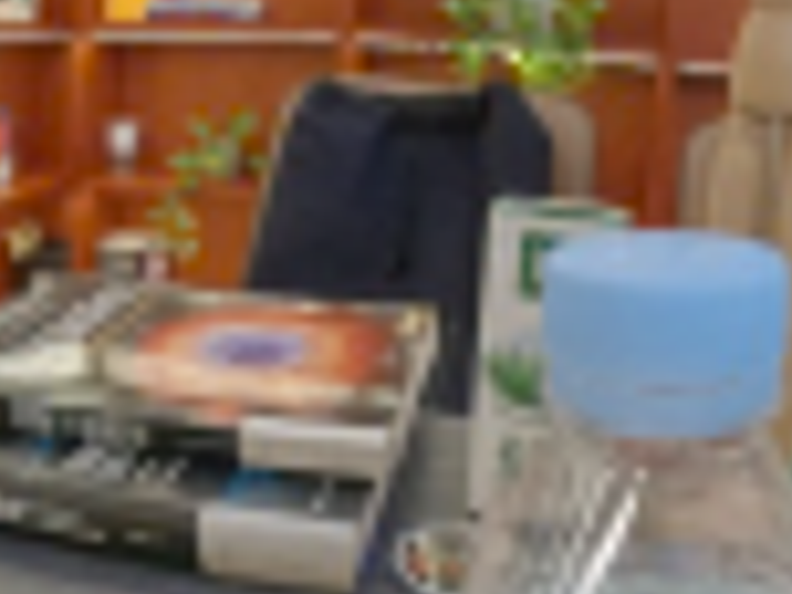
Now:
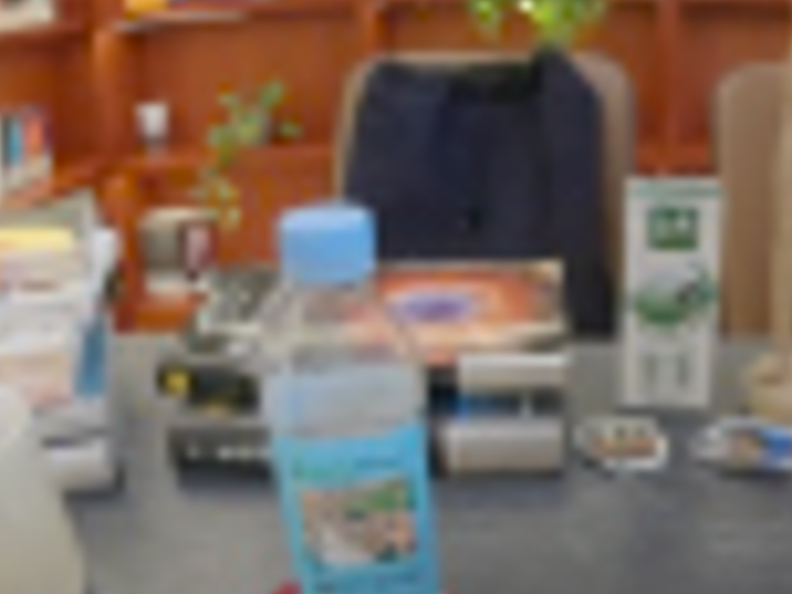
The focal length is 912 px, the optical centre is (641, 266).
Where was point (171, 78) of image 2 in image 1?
[146, 97]
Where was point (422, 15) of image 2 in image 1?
[406, 61]
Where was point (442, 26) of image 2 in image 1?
[422, 70]
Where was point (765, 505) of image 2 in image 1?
out of view
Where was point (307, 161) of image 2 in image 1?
hidden
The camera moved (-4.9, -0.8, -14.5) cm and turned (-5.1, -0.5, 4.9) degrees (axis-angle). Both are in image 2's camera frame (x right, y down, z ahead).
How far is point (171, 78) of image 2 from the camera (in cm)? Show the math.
In image 1: (146, 97)
Lens distortion: too large to triangulate
Estimated depth ≈ 238.2 cm
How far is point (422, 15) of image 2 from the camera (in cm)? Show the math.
In image 1: (406, 61)
Lens distortion: too large to triangulate
Estimated depth ≈ 235.1 cm
